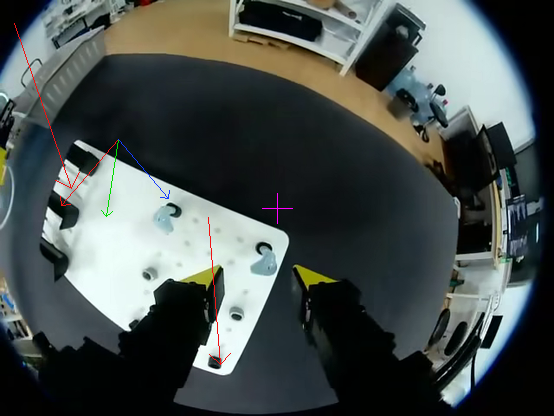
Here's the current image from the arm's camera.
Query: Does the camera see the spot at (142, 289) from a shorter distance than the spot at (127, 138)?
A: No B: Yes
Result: B
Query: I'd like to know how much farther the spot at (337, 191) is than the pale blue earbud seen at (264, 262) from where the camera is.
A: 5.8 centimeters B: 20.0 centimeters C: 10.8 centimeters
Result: A
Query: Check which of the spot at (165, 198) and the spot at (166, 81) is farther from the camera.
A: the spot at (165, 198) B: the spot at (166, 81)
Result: B
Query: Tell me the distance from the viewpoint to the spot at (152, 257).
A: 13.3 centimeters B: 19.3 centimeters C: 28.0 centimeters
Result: A
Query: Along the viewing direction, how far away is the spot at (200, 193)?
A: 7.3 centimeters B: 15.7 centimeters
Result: B
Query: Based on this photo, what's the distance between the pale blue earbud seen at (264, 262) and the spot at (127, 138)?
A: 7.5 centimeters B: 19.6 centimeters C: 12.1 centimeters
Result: B
